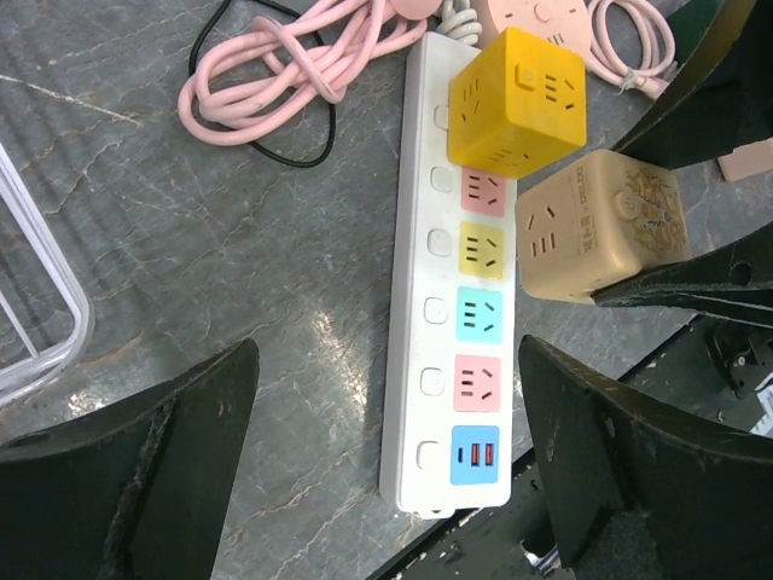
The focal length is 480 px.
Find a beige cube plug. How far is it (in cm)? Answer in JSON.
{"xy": [602, 222], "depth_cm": 19.6}
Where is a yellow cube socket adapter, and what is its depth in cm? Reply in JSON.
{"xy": [516, 108], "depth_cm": 25.2}
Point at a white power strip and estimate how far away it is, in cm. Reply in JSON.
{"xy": [447, 452], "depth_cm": 27.5}
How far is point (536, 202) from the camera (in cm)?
23.3
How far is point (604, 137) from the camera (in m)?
0.406
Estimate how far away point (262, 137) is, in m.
0.286
